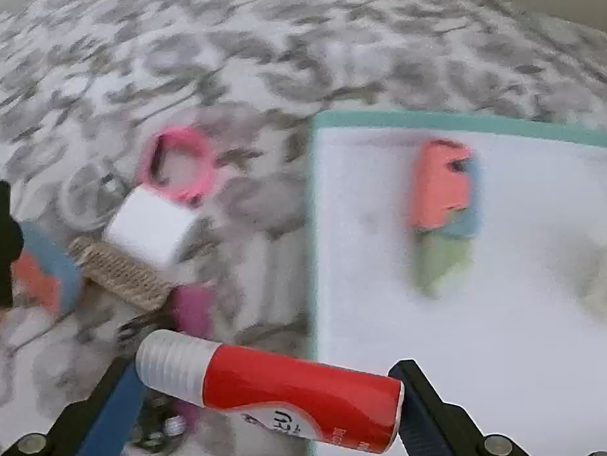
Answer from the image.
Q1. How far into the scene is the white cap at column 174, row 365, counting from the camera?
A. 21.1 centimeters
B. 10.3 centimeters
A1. B.

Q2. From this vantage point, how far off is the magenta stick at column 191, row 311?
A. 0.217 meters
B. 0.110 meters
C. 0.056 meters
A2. A.

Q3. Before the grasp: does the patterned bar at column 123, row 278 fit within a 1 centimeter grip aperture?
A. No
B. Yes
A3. A.

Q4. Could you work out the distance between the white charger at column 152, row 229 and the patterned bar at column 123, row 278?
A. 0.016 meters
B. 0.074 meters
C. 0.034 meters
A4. C.

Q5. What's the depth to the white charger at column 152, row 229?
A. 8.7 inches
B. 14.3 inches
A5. A.

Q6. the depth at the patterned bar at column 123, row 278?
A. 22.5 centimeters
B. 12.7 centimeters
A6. A.

